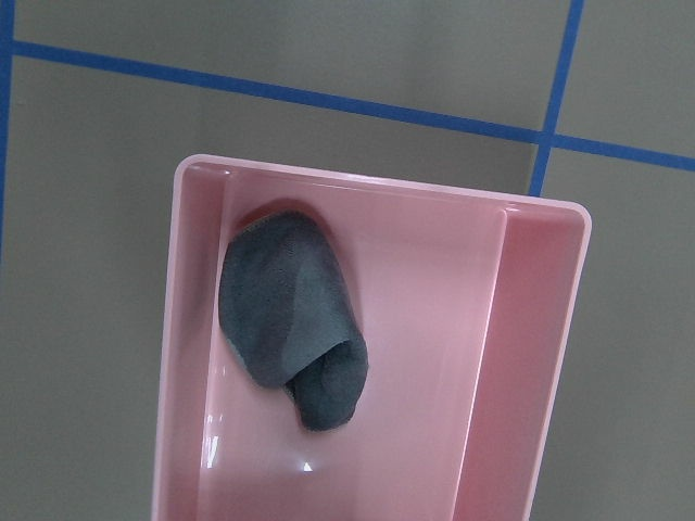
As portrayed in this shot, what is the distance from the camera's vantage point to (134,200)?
0.38m

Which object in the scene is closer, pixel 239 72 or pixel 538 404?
pixel 538 404

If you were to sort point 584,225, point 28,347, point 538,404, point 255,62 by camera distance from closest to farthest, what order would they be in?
point 584,225
point 538,404
point 255,62
point 28,347

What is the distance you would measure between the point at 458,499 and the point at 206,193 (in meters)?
0.34

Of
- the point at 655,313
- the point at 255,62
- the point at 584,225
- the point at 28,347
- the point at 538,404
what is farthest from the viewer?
the point at 655,313

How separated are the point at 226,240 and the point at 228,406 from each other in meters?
0.14

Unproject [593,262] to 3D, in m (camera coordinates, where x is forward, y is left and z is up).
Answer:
(0.415, -0.202, -0.003)

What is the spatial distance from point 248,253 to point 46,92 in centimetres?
18.4

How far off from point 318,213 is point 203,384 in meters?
0.16

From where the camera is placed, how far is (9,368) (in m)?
0.40

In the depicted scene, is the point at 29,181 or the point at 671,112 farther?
the point at 671,112

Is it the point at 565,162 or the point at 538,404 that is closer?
the point at 538,404

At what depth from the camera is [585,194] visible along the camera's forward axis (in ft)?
1.33

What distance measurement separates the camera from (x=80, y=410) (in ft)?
1.33

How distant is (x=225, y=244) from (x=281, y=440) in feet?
0.56

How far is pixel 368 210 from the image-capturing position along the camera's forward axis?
392 mm

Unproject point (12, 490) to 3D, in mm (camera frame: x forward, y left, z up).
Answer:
(414, 279, -192)

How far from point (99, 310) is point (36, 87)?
17.0 cm

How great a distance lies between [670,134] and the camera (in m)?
0.40

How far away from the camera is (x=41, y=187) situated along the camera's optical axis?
37.2 cm

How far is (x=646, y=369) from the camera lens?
1.435 feet

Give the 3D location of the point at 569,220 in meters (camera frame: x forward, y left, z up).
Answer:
(0.318, -0.140, 0.024)

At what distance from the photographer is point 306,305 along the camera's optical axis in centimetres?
35.8
